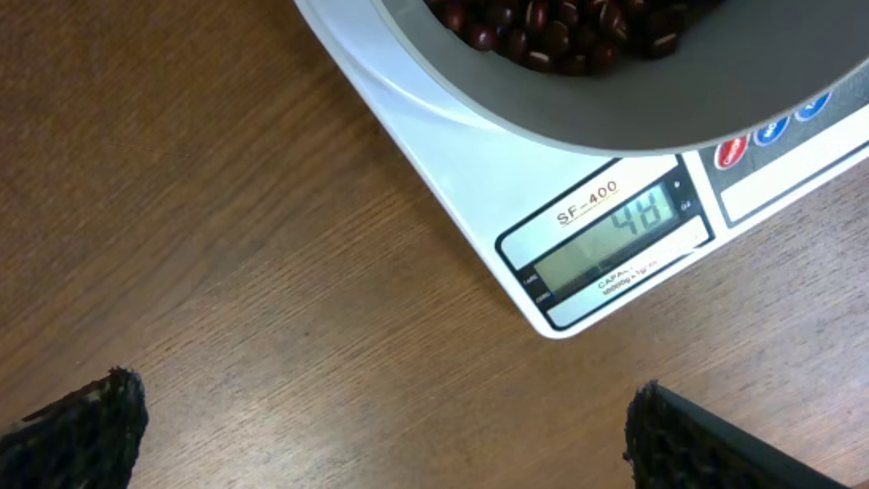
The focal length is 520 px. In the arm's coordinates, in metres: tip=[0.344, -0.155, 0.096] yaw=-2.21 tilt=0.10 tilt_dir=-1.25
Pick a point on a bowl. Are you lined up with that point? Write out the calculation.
Bowl: at (810, 18)
Going straight down, the gripper lands at: (377, 213)
Gap right in the image: about 0.088 m
Gap up in the image: about 0.069 m
Image right, in the arm's axes = (cos(yaw), sin(yaw)) = (cos(-2.21), sin(-2.21)) = (-0.597, -0.803)
Image up, in the arm's axes = (-sin(yaw), cos(yaw)) = (0.803, -0.597)
Move = gap right * image right + gap up * image up = 0.088 * (-0.597, -0.803) + 0.069 * (0.803, -0.597) = (0.003, -0.112) m
Goal = tip + move = (0.344, -0.155) + (0.003, -0.112) = (0.347, -0.267) m
Length of the move = sqrt(0.003^2 + (-0.112)^2) = 0.112 m
Lined up (within 0.02 m)? 0.112 >= 0.02, so no
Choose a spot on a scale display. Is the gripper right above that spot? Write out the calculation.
Scale display: at (643, 215)
Going straight down, the gripper lands at: (377, 213)
Gap right in the image: about 0.094 m
Gap up in the image: about 0.005 m
Image right, in the arm's axes = (cos(yaw), sin(yaw)) = (cos(-2.21), sin(-2.21)) = (-0.597, -0.803)
Image up, in the arm's axes = (-sin(yaw), cos(yaw)) = (0.803, -0.597)
Move = gap right * image right + gap up * image up = 0.094 * (-0.597, -0.803) + 0.005 * (0.803, -0.597) = (-0.052, -0.078) m
Goal = tip + move = (0.344, -0.155) + (-0.052, -0.078) = (0.292, -0.233) m
Length of the move = sqrt((-0.052)^2 + (-0.078)^2) = 0.094 m
Lined up (within 0.02 m)? 0.094 >= 0.02, so no
